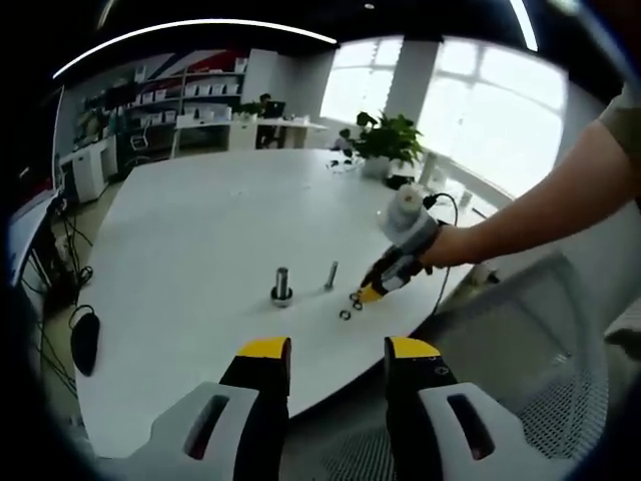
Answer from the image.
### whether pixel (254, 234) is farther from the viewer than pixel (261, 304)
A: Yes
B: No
A

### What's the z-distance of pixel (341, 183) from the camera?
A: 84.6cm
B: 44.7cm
A

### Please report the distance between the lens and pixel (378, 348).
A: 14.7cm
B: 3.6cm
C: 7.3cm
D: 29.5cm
D

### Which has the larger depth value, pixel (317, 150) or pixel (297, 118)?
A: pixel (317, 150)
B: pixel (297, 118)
B

